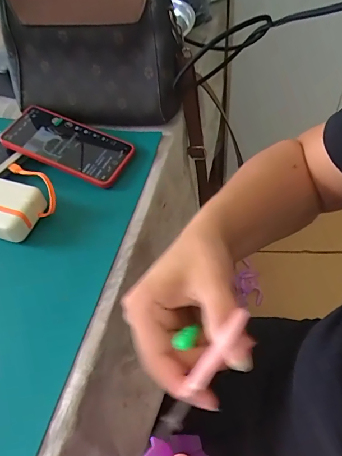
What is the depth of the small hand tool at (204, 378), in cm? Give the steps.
Opposite edges: (241, 308), (152, 436)
Actual span across the view ≈ 8.9 cm
Apparent span = √((241 - 152)² + (436 - 308)²) = 156 px
Focal length ≈ 390 px
Depth = focal length × actual span / apparent span = 390 × 8.9 / 156 = 22.2 cm
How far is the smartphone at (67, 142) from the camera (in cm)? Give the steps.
Opposite edges: (13, 123), (123, 169)
Actual span across the view ≈ 15.3 cm
Apparent span = √((123 - 13)² + (169 - 123)²) = 119 px
Depth = focal length × actual span / apparent span = 390 × 15.3 / 119 = 50.1 cm
